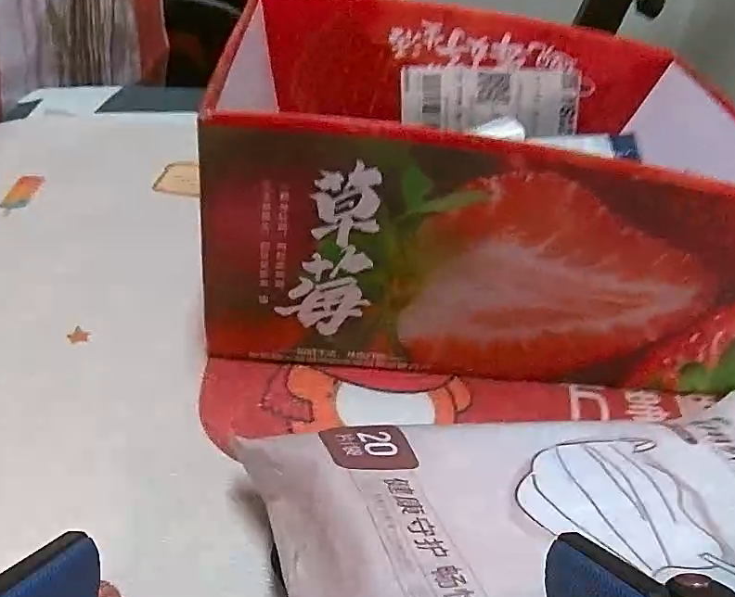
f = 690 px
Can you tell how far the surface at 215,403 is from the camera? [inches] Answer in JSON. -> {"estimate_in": 12.0}
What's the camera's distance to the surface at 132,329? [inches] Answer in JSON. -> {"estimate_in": 13.2}
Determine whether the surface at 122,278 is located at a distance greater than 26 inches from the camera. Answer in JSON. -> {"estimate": false}
